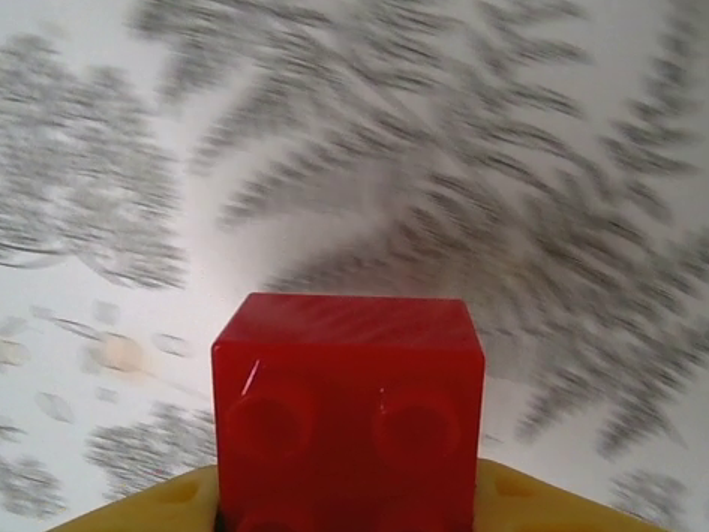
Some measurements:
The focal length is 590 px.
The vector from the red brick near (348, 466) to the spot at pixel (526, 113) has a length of 7.5 cm.
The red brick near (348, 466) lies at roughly 7.5 cm from the camera.
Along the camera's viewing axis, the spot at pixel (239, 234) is 12.2 cm out.
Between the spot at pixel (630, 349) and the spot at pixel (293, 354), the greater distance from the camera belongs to the spot at pixel (630, 349).
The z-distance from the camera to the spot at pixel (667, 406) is 13.0 cm.
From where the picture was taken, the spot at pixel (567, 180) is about 11.7 cm away.
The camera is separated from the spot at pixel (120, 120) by 11.6 cm.
